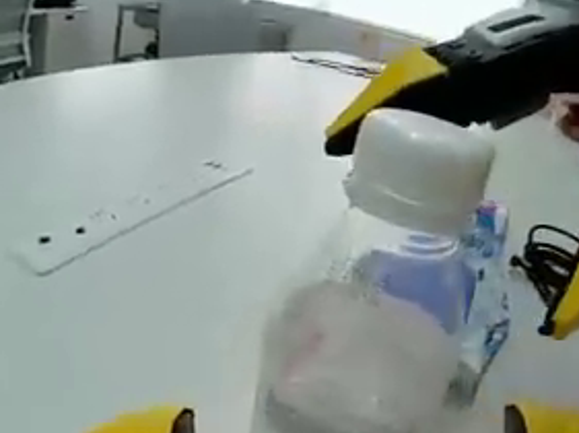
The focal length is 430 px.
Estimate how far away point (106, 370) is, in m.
0.21
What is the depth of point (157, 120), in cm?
58.8
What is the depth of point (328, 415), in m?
0.11
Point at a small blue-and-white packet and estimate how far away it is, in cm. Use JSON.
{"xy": [487, 283], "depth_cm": 37.9}
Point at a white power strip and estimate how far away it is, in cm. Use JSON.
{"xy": [132, 215], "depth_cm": 35.5}
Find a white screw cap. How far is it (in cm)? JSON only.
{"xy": [421, 168], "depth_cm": 9.1}
